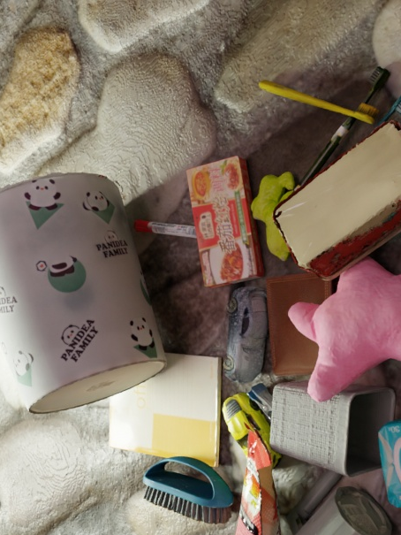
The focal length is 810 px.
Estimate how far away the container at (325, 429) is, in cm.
90.6
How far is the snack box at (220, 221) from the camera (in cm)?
101.3
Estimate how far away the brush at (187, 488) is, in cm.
105.5
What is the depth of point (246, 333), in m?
0.972
